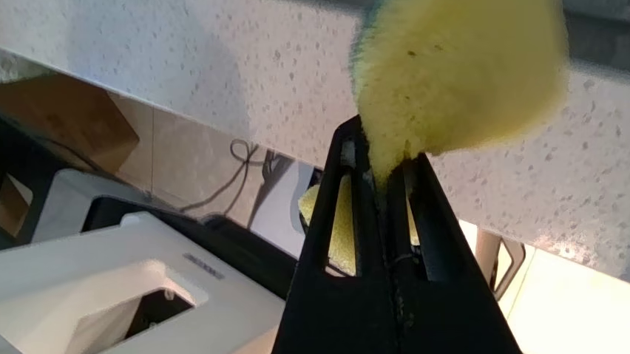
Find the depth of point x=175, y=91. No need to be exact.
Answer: Approximately 35cm.
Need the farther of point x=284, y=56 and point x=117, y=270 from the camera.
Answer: Point x=117, y=270 is deeper.
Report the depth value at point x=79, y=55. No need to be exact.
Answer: Close to 39cm.
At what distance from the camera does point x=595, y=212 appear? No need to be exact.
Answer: It's 24cm away.
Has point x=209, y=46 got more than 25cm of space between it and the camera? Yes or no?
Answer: Yes.
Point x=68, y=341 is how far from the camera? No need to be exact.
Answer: Estimated at 34cm.
